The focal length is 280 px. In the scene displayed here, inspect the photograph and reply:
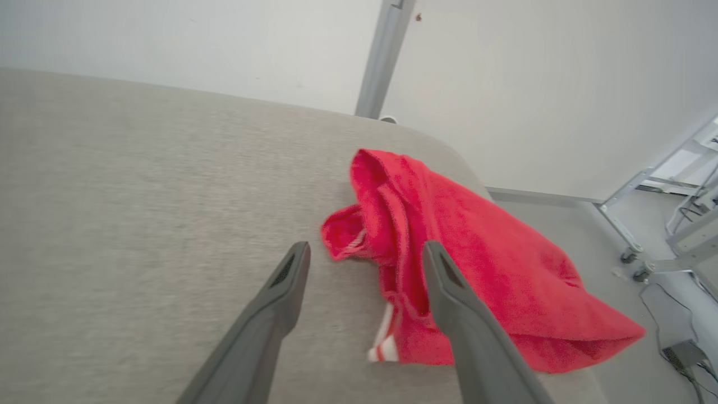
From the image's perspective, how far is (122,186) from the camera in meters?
0.19

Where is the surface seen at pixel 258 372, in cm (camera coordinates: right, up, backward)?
(-2.3, -4.0, -6.4)

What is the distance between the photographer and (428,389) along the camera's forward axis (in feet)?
0.51

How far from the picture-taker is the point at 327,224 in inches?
8.10

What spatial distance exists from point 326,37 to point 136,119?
0.907 feet

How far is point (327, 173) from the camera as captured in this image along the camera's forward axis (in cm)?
26.6

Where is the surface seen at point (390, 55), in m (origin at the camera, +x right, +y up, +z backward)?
(0.053, 0.245, -0.461)

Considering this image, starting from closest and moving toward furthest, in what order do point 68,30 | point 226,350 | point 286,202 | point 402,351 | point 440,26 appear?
point 226,350 < point 402,351 < point 286,202 < point 68,30 < point 440,26

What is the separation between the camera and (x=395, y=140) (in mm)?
345

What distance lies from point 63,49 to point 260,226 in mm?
415

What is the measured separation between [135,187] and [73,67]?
1.095ft

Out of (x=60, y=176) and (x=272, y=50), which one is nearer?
(x=60, y=176)

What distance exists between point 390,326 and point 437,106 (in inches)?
20.38

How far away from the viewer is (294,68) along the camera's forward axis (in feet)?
1.40

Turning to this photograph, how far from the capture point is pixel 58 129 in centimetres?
22.1

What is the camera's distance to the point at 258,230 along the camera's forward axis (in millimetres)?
198

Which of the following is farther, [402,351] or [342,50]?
[342,50]

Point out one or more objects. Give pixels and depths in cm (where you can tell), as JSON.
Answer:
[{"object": "garment", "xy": [465, 264]}, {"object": "grey post", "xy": [384, 56], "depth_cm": 45.9}]
